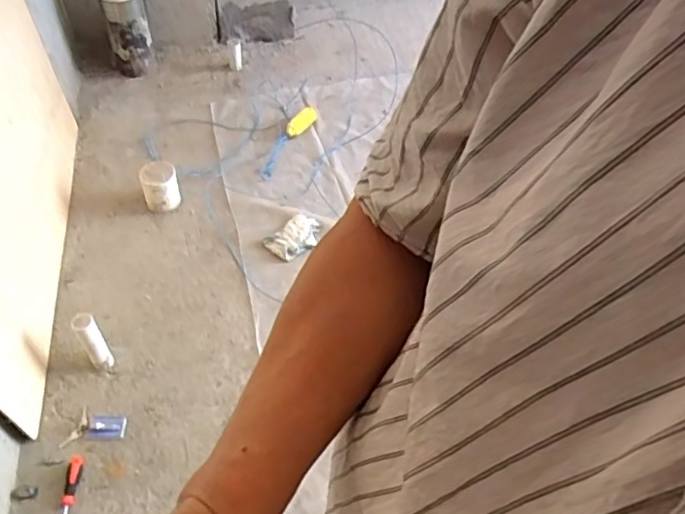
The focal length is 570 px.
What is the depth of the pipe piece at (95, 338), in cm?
143.1
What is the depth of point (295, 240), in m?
1.741
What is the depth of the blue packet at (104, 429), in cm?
137.8
